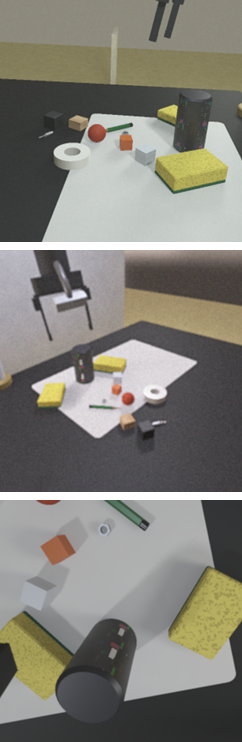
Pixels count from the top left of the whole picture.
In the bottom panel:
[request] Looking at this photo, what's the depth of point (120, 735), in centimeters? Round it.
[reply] Somewhere near 40 cm.
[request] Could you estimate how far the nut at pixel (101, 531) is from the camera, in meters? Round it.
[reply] Depth: 0.28 m.
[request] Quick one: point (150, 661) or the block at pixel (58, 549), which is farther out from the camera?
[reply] Point (150, 661) sits farther back.
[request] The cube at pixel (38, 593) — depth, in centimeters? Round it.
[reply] About 29 cm.
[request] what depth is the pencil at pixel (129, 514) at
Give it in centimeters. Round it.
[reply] About 26 cm.
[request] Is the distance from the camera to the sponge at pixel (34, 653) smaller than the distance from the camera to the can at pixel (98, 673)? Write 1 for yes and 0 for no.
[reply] 0
